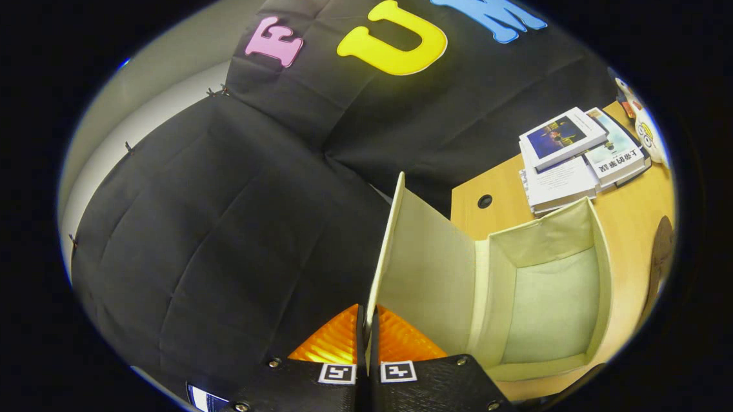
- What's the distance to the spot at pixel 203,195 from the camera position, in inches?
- ~21.3 inches
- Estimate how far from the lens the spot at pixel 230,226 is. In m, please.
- ~0.564 meters
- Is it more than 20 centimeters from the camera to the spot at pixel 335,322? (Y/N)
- N
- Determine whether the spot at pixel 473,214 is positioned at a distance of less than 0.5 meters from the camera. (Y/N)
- N
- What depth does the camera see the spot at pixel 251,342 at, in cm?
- ~43.5 centimeters
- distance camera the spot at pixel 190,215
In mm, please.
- ~494 millimeters
